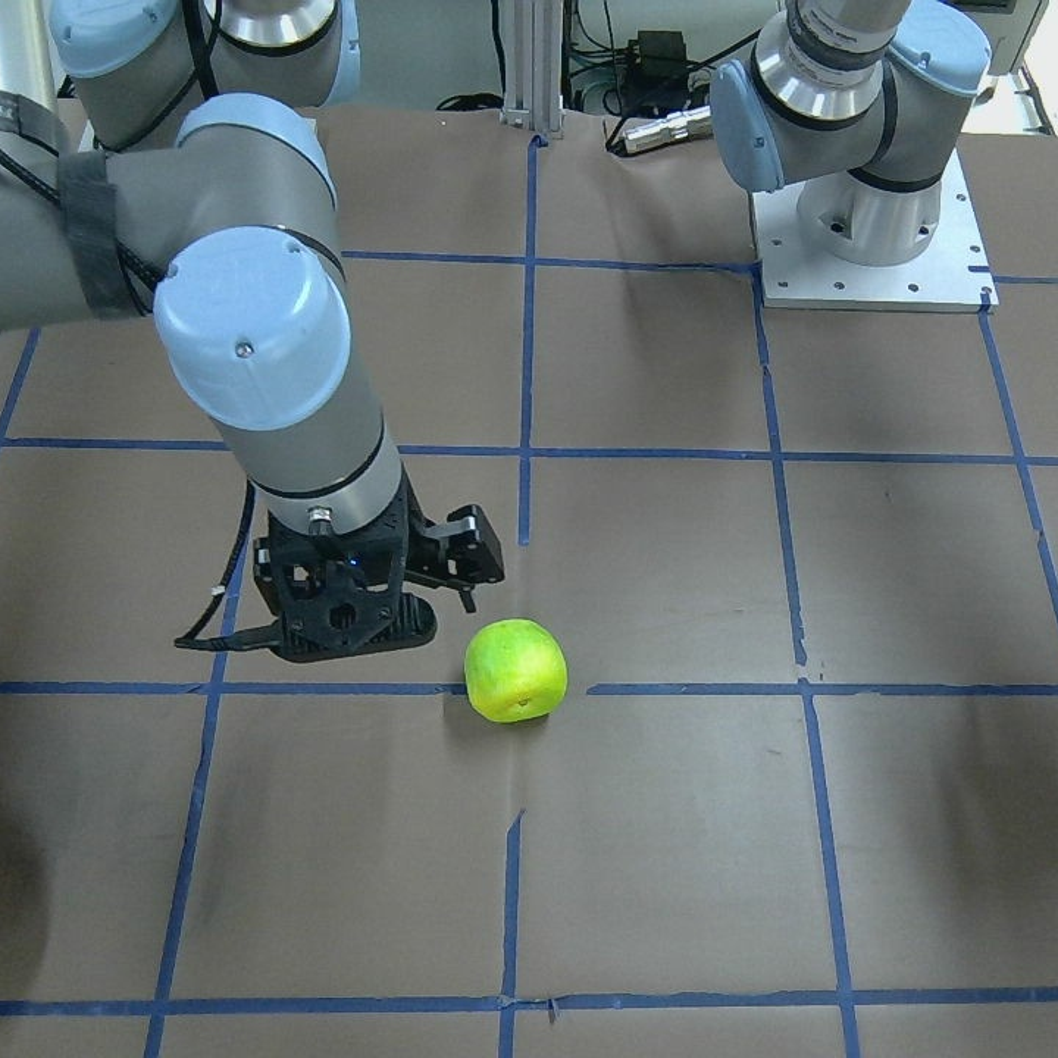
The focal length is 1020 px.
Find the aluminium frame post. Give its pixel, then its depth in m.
(531, 30), 1.088 m
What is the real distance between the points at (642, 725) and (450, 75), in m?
1.893
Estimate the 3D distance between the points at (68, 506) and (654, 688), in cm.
54.7
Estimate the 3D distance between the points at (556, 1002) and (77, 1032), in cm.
33.3
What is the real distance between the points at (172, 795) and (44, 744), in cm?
11.2
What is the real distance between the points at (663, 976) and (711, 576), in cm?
33.4
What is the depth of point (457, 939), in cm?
74.9
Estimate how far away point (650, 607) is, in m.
0.899
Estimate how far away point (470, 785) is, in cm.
80.9
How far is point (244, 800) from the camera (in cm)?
79.7
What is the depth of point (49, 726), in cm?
81.9
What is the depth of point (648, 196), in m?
1.143
